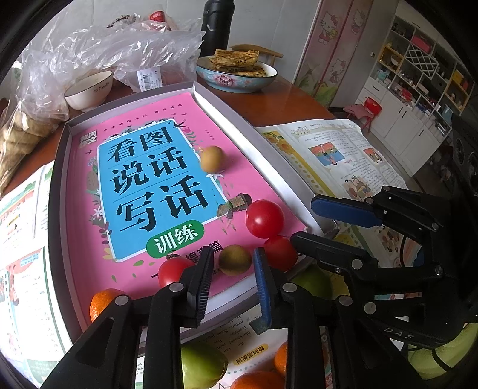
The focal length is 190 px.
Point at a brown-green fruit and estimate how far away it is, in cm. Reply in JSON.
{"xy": [234, 259], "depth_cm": 12.5}
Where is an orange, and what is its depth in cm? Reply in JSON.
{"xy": [103, 302], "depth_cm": 8.1}
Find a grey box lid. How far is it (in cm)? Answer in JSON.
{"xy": [226, 117], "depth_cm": 22.3}
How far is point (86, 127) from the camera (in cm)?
19.9
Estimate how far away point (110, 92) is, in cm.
29.0
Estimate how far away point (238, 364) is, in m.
0.10
